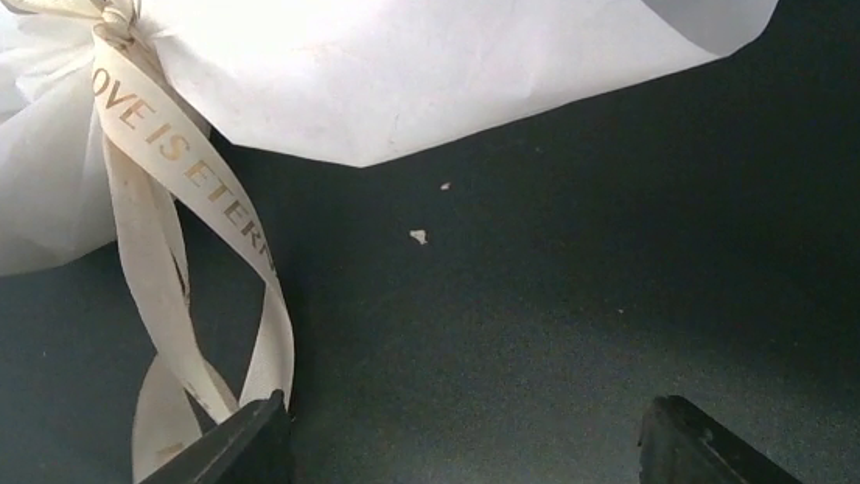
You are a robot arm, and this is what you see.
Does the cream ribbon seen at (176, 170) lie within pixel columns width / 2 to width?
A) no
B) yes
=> A
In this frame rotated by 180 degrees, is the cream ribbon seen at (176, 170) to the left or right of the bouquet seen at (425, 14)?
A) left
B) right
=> B
